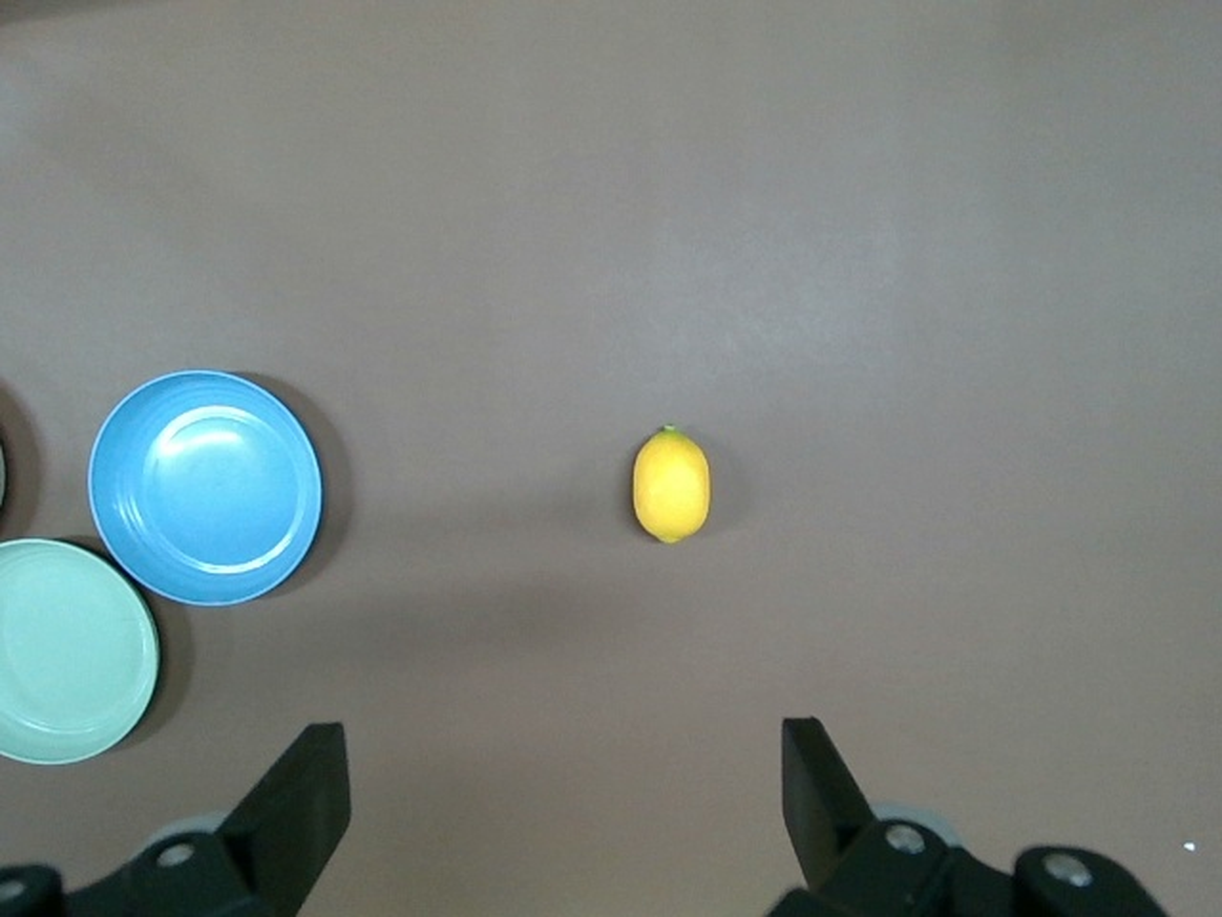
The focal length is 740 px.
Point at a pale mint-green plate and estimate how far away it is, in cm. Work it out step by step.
Position in the image: (67, 650)
Edges: (81, 547), (81, 761)
Size in the image = 761 - 547 = 214 px
Actual size ≈ 19.3 cm
Distance = focal length × actual size / size in the image = 740 × 19.3 / 214 = 66.7 cm
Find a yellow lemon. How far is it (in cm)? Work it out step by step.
Position in the image: (673, 486)
Edges: (671, 426), (671, 543)
Size in the image = 543 - 426 = 117 px
Actual size ≈ 9.3 cm
Distance = focal length × actual size / size in the image = 740 × 9.3 / 117 = 58.8 cm
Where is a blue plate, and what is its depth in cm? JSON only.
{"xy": [209, 486], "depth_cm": 63.3}
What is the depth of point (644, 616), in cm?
63.6
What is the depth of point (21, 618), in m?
0.650
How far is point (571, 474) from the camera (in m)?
0.627
